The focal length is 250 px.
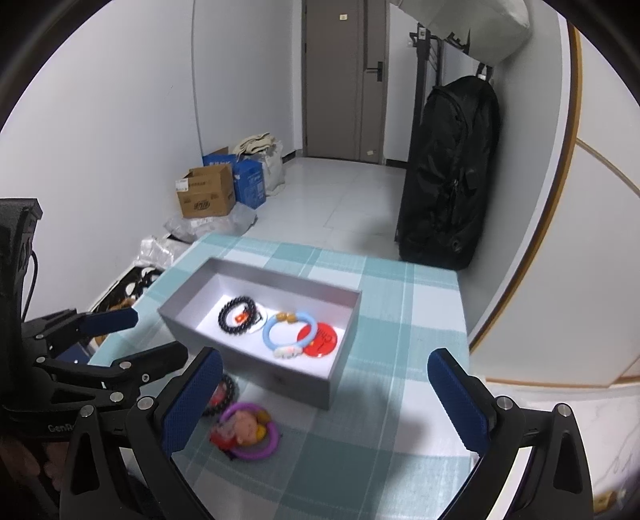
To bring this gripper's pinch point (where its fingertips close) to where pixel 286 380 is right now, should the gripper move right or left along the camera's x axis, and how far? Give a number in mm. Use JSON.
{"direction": "left", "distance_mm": 31}

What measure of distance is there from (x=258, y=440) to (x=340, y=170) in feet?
7.119

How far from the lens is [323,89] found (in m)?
1.881

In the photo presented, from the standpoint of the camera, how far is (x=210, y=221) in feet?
3.483

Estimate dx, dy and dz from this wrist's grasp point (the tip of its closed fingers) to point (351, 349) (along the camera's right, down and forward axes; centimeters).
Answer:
(2.4, 3.7, 11.7)

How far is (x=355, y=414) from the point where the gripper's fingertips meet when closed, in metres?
0.106

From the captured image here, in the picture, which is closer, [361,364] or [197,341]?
[197,341]

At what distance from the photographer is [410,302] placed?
0.296m

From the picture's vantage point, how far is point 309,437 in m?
0.175

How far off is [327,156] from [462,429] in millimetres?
2639

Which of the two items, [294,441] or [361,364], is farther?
[361,364]

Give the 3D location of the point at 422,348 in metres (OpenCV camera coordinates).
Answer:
(0.103, 0.075, 0.243)

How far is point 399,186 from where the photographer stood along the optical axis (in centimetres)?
178.7

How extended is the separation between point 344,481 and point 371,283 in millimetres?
242

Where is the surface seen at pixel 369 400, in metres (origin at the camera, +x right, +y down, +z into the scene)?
(0.039, 0.111, 0.202)

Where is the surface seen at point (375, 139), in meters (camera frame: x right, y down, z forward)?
(0.477, -1.340, 2.095)

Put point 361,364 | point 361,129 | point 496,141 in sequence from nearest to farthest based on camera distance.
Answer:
point 361,364 → point 496,141 → point 361,129

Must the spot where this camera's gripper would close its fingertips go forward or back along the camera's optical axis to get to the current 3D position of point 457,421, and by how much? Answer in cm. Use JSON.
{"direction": "back", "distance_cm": 5.9}

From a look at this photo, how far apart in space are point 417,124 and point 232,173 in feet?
3.119

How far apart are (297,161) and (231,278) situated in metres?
2.303

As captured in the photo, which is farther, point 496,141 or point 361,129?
point 361,129

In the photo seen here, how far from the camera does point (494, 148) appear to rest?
13.29 inches

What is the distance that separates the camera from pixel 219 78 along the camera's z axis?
40.01 inches

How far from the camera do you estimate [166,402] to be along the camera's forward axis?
0.061 meters

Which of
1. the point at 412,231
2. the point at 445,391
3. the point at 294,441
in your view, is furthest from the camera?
the point at 412,231

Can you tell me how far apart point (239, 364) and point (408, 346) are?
0.561ft

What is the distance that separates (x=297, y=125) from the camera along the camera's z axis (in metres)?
2.159
